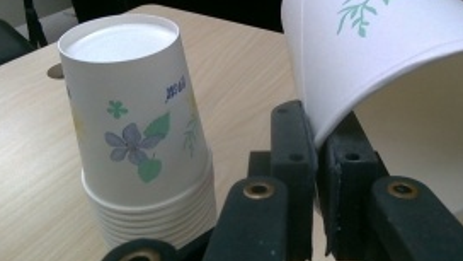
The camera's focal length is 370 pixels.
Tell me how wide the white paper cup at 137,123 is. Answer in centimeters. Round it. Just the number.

6

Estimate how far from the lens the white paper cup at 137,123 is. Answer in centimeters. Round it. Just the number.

17

